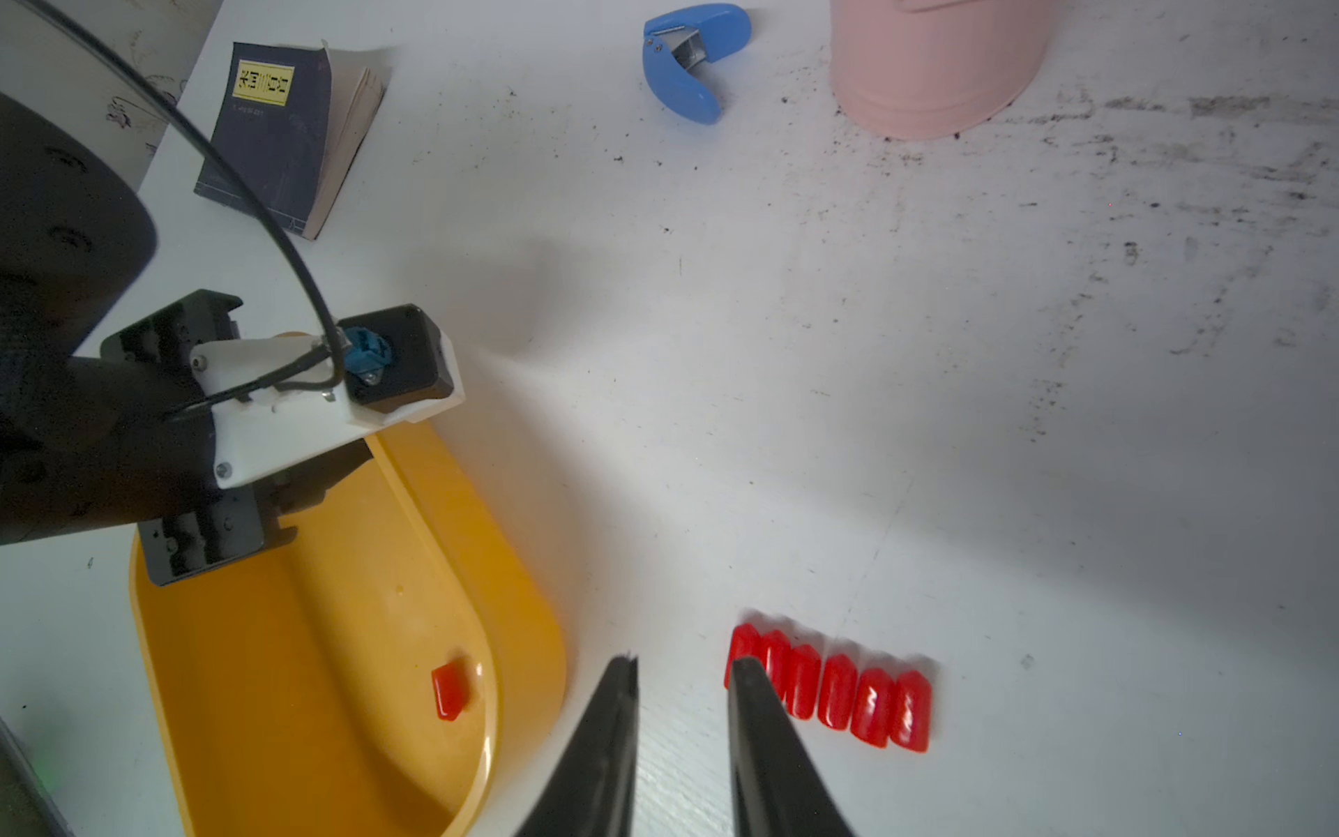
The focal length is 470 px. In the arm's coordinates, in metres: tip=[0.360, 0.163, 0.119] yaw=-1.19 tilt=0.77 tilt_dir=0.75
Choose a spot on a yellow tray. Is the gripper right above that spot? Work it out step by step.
Yellow tray: pixel (295, 646)
Going straight down, the gripper lands at: (761, 610)
Error right in the picture ~ -0.260 m
Error up in the picture ~ -0.031 m
Picture right, in the arm's axes = (cos(yaw), sin(yaw)) = (cos(-1.19), sin(-1.19)) = (0.372, -0.928)
Picture up, in the arm's axes = (-sin(yaw), cos(yaw)) = (0.928, 0.372)
Move = error right * picture right + error up * picture up = -0.260 * (0.372, -0.928) + (-0.031) * (0.928, 0.372) = (-0.125, 0.230) m
Target = tip + move = (0.360, 0.163) + (-0.125, 0.230) = (0.235, 0.393) m
Distance to move = sqrt((-0.125)**2 + 0.230**2) = 0.262 m
Lined up (within 0.02 m)? 0.262 >= 0.02, so no
